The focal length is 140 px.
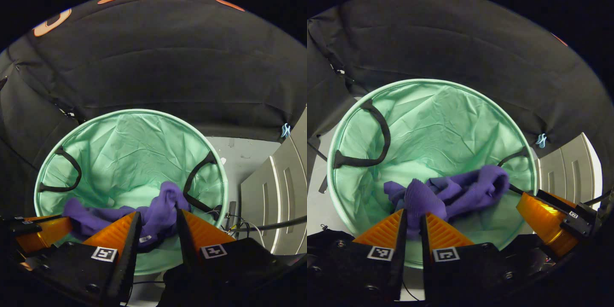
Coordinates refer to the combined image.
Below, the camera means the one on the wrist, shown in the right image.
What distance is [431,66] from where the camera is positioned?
1.719ft

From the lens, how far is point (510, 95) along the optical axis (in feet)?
2.31

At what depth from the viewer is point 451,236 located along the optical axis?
0.09 m

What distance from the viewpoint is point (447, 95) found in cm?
28.7

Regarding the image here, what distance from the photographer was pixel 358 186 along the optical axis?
0.467 feet

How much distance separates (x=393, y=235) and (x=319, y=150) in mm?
628

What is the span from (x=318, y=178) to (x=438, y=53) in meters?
0.81

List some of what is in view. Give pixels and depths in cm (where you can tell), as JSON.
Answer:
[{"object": "mint-green laundry hamper", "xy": [418, 83], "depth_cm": 22.9}, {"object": "purple ribbed garment", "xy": [461, 192]}]

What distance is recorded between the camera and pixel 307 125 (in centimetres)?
30.7

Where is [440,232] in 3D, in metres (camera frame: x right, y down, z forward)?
(-0.012, 0.078, 0.100)

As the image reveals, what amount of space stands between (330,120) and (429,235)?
2.438 feet

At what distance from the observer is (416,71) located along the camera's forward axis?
0.54m

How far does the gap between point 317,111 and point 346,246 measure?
0.72 metres

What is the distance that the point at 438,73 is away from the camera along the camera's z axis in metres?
0.57

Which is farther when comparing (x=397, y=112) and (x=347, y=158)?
(x=397, y=112)

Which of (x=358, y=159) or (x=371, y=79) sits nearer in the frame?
(x=358, y=159)

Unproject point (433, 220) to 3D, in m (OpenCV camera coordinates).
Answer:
(-0.023, 0.076, 0.121)

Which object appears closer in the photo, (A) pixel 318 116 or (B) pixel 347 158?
(B) pixel 347 158
